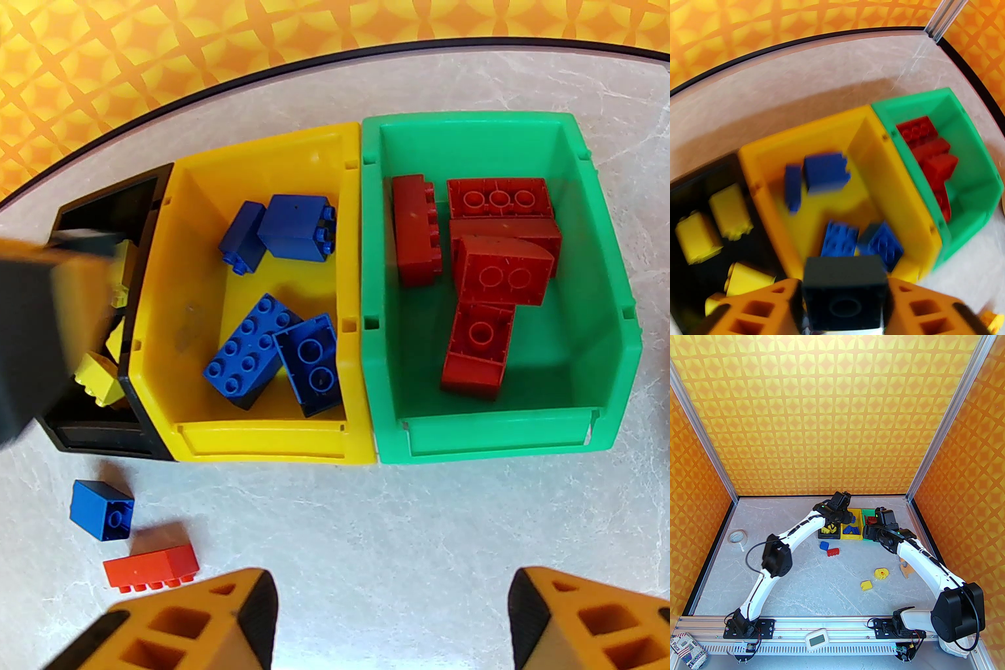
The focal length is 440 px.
Operator: Estimate the distance between the fingertips and the green bin at [502, 438]. I need it in cm.
Robot: 12.7 centimetres.
